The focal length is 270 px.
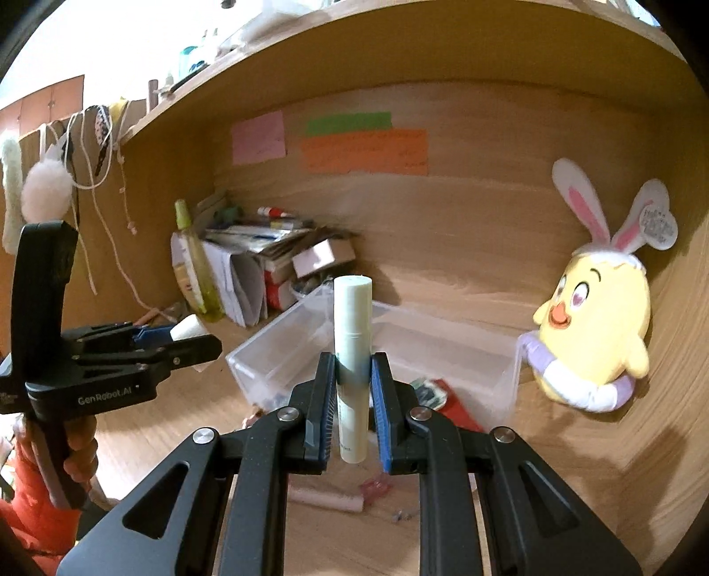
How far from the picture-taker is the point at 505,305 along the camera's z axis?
358 mm

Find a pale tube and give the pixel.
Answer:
(352, 367)

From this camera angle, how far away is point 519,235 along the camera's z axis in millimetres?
304

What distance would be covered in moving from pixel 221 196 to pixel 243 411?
0.444m

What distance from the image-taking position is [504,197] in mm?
293

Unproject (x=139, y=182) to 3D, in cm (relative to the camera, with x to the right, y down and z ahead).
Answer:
(-39.7, -21.1, 37.1)

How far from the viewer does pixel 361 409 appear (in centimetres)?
11.8

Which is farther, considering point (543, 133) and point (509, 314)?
point (509, 314)

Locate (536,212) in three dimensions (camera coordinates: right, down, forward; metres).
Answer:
(0.238, -0.104, 0.278)

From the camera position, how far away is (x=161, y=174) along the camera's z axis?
16.16 inches

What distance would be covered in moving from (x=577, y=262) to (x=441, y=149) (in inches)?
8.51

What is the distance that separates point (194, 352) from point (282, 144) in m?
0.390

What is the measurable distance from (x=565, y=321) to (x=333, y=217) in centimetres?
36.4

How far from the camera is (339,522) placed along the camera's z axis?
170 millimetres

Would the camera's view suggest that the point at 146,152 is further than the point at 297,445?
Yes

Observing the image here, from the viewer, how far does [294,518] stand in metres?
0.173

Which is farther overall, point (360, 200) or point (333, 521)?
point (360, 200)

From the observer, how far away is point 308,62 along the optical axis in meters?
0.191
